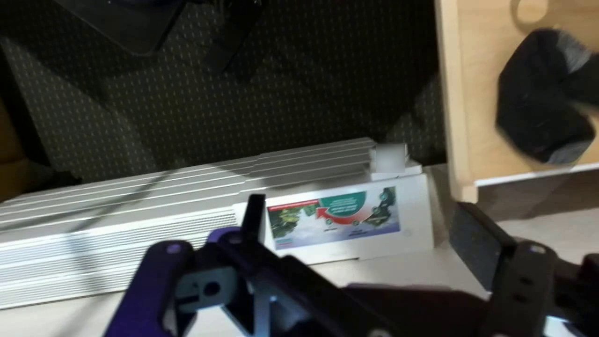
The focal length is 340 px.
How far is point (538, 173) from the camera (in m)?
0.424
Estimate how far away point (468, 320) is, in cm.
8.5
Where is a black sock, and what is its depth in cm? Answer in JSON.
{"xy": [541, 123], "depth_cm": 38.5}
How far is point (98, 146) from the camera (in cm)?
117.8
